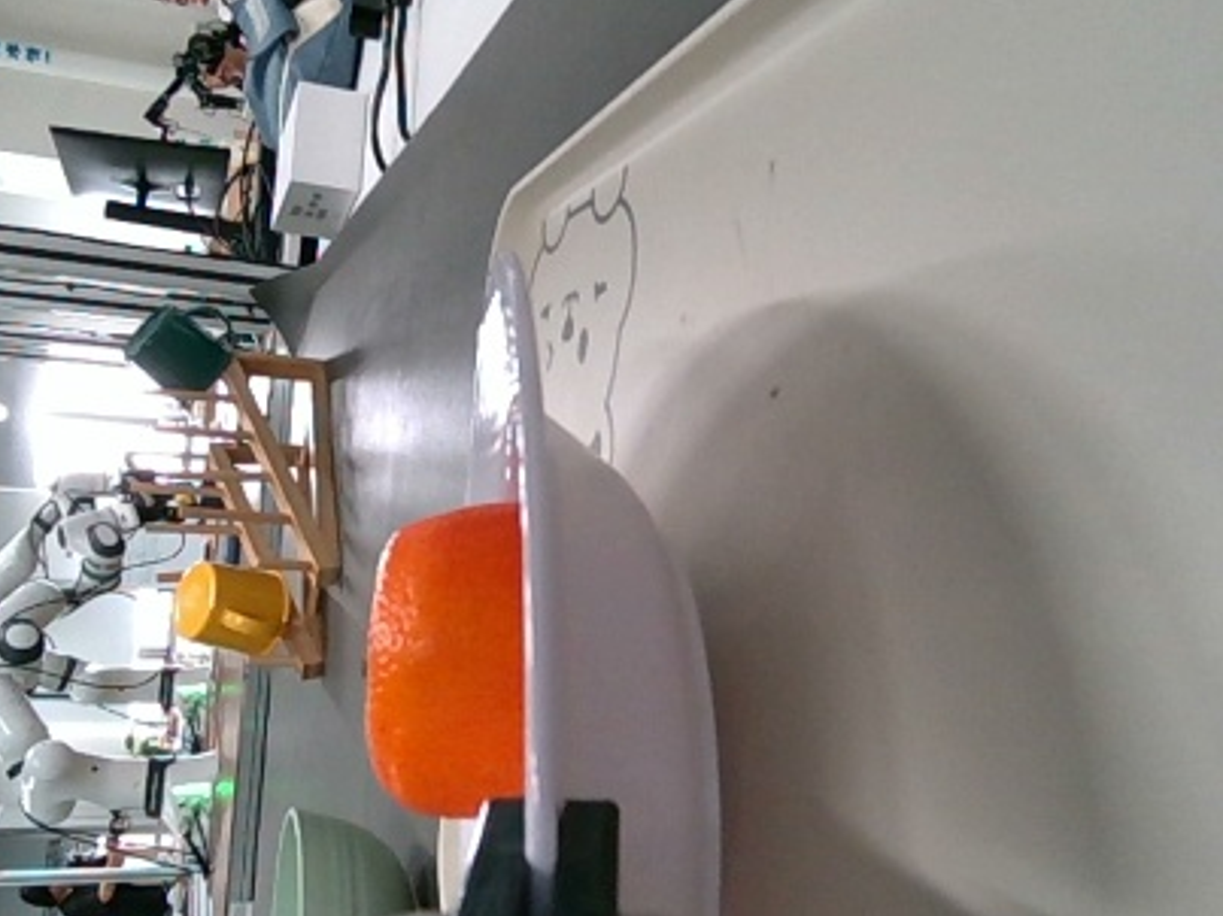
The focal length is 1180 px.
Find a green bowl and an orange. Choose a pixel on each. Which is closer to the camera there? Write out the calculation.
Green bowl: pixel (341, 878), depth ≈ 49.7 cm
Orange: pixel (444, 641), depth ≈ 21.0 cm
Depths: 21.0 < 49.7
Closer: orange
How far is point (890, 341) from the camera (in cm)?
19.7
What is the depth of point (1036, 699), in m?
0.15
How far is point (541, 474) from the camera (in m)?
0.18
